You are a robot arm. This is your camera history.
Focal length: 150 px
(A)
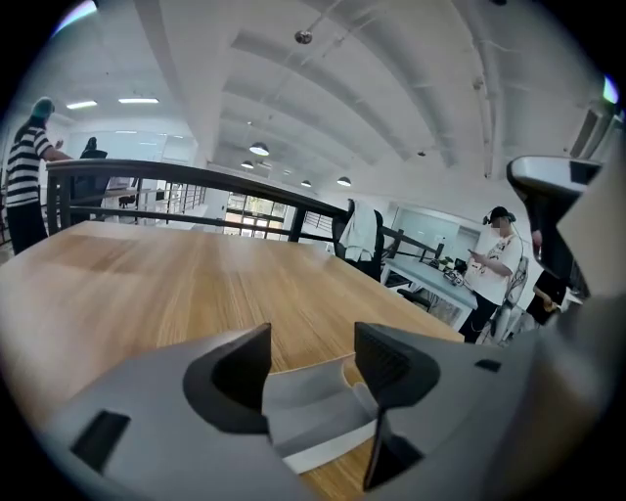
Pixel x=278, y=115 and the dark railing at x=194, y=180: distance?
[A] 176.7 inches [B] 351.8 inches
A
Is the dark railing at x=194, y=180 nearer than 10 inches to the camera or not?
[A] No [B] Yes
A
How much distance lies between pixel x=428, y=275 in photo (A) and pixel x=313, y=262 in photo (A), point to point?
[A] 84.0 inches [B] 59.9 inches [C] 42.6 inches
C
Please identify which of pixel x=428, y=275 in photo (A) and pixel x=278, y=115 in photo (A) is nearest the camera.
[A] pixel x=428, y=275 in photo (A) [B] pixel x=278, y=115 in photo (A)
A
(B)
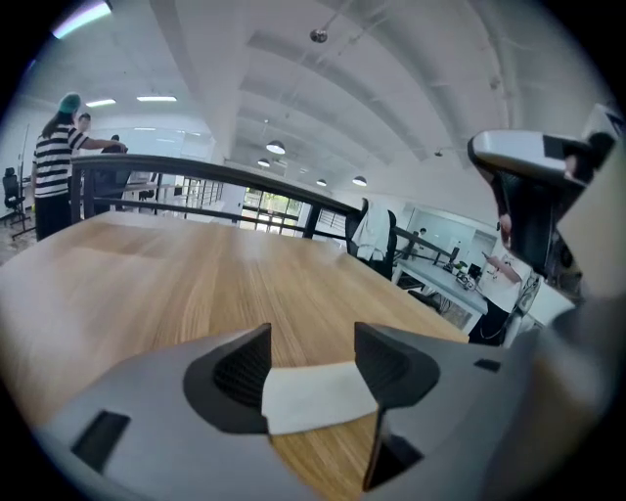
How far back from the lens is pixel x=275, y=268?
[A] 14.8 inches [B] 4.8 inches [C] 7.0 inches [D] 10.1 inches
A
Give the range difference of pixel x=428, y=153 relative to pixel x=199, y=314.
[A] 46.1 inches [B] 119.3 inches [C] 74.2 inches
B
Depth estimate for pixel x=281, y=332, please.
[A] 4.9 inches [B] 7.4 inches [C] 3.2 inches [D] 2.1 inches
B
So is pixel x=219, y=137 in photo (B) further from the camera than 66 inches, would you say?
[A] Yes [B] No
A
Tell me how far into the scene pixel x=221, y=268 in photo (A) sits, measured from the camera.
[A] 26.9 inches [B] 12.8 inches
B
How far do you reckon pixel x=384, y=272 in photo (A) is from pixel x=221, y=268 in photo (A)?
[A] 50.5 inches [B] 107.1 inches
A
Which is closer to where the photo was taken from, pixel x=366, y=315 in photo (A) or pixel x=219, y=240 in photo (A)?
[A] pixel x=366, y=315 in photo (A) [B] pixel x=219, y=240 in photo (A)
A
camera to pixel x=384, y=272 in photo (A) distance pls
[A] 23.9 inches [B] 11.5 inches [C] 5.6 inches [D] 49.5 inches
D
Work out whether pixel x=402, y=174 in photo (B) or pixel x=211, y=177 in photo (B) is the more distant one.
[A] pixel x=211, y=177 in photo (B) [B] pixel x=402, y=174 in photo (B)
B
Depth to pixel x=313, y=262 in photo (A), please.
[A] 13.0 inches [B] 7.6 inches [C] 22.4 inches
C
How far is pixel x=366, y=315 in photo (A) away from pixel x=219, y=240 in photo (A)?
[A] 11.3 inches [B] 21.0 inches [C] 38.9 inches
B
